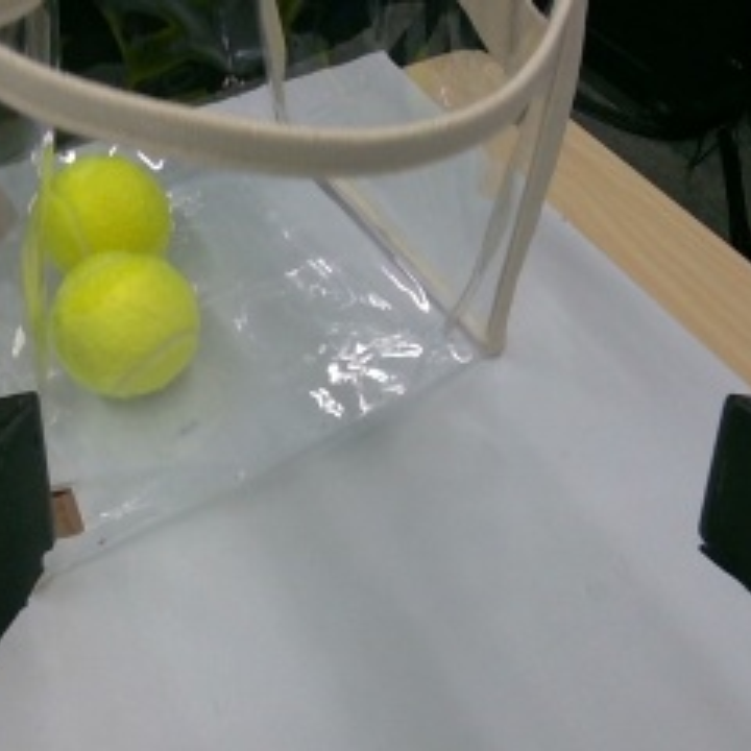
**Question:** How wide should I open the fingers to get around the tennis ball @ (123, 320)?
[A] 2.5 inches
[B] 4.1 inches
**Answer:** A

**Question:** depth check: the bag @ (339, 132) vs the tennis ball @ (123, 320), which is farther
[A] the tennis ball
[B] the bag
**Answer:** A

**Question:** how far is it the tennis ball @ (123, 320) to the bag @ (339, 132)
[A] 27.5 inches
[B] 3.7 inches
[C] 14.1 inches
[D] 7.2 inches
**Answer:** D

